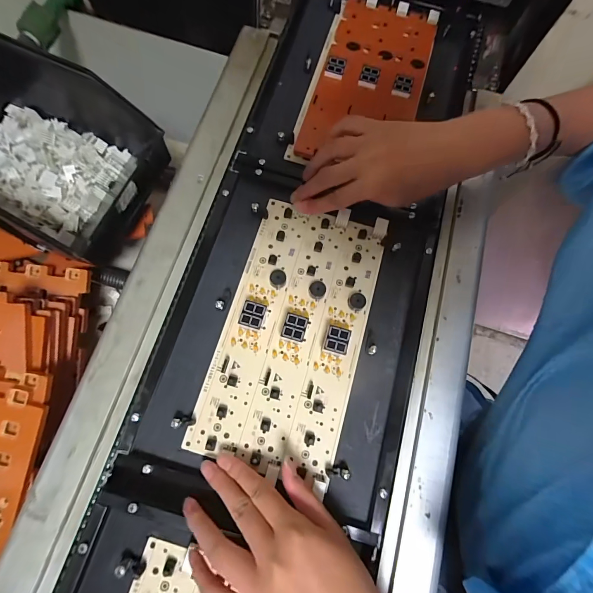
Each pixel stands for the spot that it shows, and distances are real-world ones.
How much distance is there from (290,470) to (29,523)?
0.681 feet

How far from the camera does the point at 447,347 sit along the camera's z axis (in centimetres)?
30.6

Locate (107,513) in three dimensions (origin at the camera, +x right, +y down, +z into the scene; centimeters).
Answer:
(-14.9, 17.2, 25.6)

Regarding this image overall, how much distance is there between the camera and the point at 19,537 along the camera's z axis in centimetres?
24.9

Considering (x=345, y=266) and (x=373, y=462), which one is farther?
(x=345, y=266)

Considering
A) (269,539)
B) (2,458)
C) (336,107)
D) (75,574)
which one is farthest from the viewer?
(336,107)

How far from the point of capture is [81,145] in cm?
36.1

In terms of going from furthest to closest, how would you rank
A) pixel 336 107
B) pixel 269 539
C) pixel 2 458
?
pixel 336 107 > pixel 2 458 > pixel 269 539

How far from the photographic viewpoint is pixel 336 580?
0.198 m

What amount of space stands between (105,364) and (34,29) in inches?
20.10

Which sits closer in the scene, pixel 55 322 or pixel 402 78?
pixel 55 322

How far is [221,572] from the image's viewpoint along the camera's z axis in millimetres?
208

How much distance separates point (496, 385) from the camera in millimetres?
1037

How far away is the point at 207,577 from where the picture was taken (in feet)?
0.714

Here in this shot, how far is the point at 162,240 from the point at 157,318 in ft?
0.252

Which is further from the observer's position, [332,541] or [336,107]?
[336,107]

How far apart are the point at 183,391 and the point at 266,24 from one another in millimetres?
451

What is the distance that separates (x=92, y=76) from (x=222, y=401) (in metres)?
0.307

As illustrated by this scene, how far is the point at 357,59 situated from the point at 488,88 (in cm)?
16.5

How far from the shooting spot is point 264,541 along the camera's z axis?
8.29 inches

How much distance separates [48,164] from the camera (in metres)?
0.349

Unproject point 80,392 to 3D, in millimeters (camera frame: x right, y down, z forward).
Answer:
(-188, 84, 281)

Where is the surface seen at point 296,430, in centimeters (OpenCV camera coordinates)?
(0.0, 12.0, 29.0)
